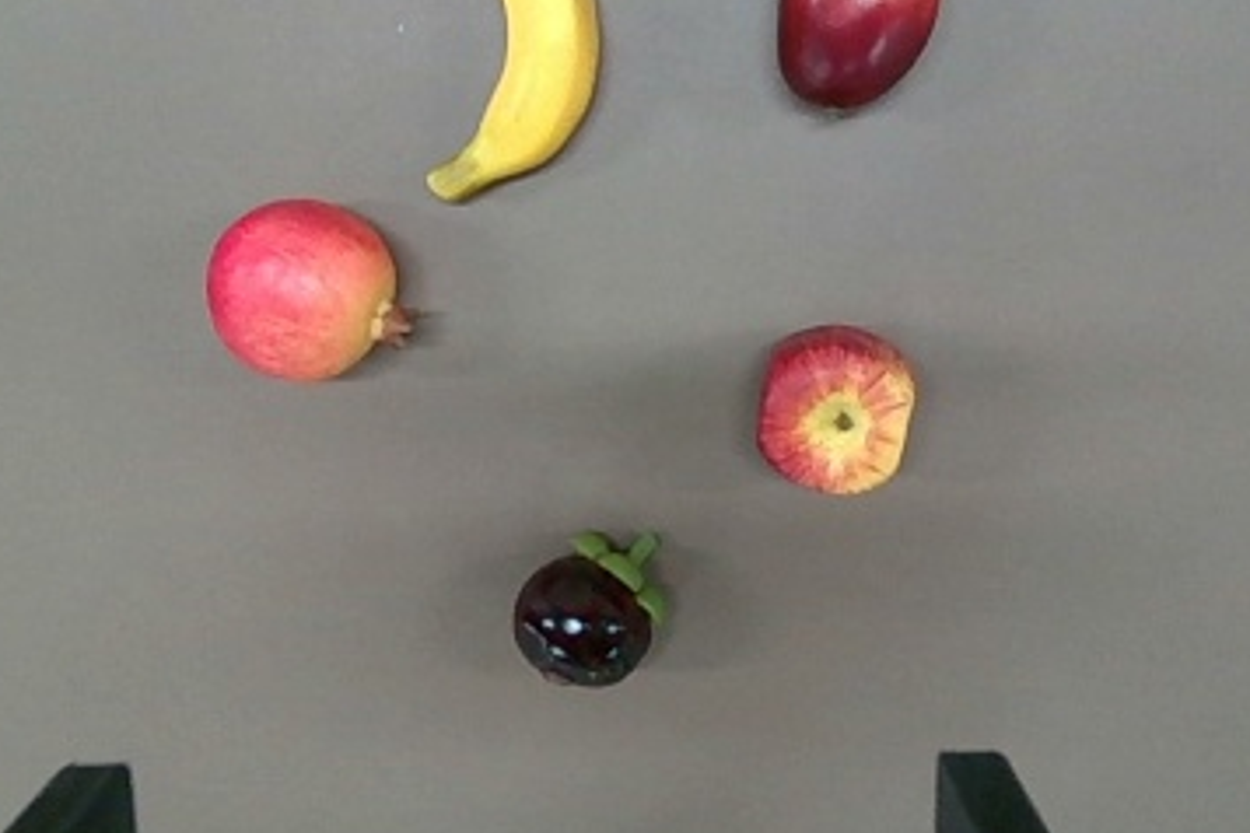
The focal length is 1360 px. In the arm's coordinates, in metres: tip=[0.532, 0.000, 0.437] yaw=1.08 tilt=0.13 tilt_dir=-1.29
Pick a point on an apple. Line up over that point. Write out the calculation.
Apple: at (842, 383)
Where the gripper would land: (700, 240)
Gap right in the image ≈ 0.058 m
Gap up in the image ≈ -0.049 m
Image right, in the arm's axes = (cos(yaw), sin(yaw)) = (cos(1.08), sin(1.08)) = (0.471, 0.882)
Image up, in the arm's axes = (-sin(yaw), cos(yaw)) = (-0.882, 0.471)
Move = gap right · image right + gap up · image up = 0.058 · (0.471, 0.882) + (-0.049) · (-0.882, 0.471) = (0.071, 0.028) m
Goal = tip + move = (0.532, 0.000) + (0.071, 0.028) = (0.603, 0.028) m
Distance to move = √(0.071² + 0.028²) = 0.076 m
Already lined up (within 0.02 m)? 0.076 ≥ 0.02, so no
